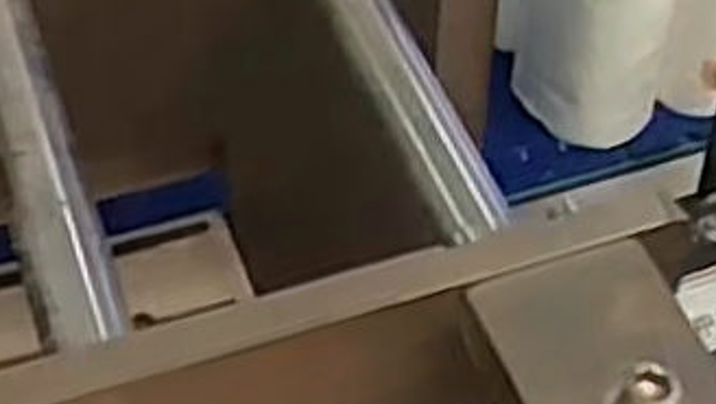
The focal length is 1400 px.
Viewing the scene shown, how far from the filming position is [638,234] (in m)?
0.36

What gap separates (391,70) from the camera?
1.464 ft

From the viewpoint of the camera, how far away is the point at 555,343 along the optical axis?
34.1 cm

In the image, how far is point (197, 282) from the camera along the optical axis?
58.8 cm

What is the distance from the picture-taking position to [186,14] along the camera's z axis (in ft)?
1.69

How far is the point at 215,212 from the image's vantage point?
61.5 cm

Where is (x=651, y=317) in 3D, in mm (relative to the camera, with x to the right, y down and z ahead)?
(73, 29, 345)

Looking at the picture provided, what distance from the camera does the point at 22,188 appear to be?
0.41 meters

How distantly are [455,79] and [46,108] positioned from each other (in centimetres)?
21.1

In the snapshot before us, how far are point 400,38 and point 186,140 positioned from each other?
6.02 inches

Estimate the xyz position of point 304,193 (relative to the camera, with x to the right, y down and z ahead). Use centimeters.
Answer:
(-2.4, -0.4, 64.0)

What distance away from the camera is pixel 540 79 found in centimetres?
86.1

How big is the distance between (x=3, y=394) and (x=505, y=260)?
0.13 meters

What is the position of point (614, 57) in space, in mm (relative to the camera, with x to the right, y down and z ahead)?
(152, -85, 819)

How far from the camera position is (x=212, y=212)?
0.61 m

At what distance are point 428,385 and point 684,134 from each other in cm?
56.0

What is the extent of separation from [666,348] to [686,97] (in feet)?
1.89
